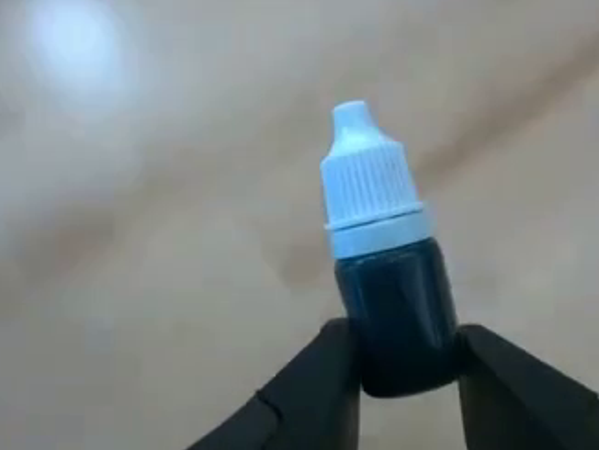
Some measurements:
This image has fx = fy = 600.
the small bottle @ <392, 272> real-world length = 0.051 m
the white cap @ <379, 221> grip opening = 0.014 m
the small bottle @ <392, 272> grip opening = 0.016 m
